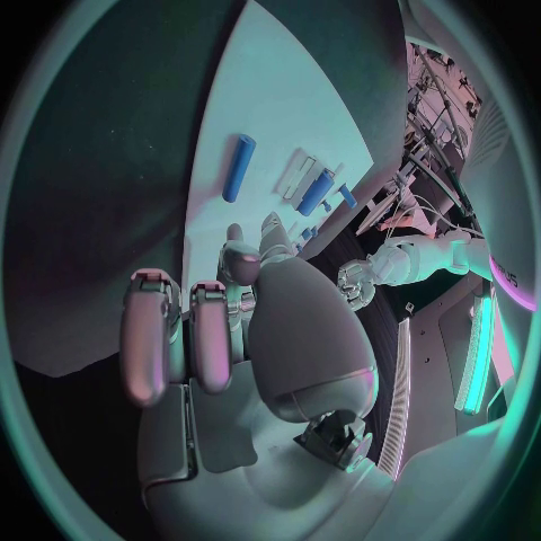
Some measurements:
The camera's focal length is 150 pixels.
the spot at [255, 99] distance from lens: 86 millimeters
camera-nearest of the spot at [231, 103] and the spot at [156, 232]: the spot at [231, 103]
the spot at [331, 197] depth (from camera): 290 millimeters
